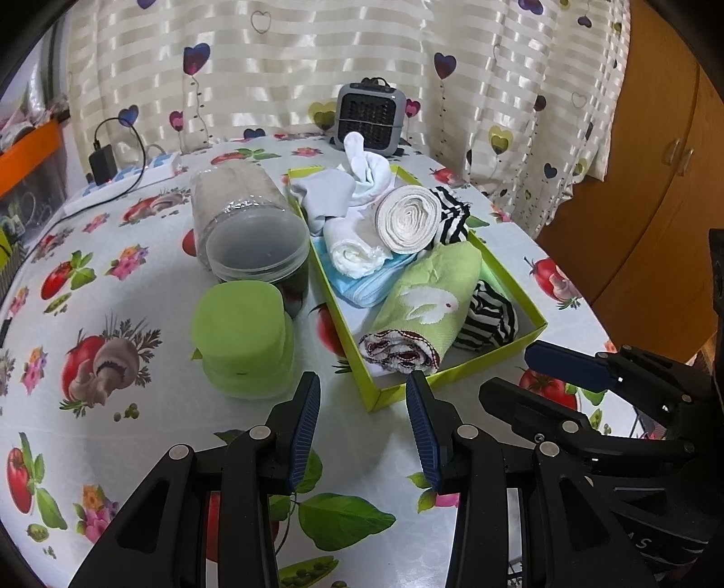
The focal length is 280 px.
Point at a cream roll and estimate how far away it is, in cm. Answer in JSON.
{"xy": [410, 220], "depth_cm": 17.7}
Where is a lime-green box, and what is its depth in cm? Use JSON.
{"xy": [457, 369], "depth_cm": 15.7}
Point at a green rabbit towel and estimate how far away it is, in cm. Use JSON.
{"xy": [430, 294], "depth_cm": 16.8}
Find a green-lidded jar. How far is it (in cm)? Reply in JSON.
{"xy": [242, 337], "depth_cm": 12.1}
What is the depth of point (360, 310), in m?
0.21
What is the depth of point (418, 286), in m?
0.18
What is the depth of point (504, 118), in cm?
50.0
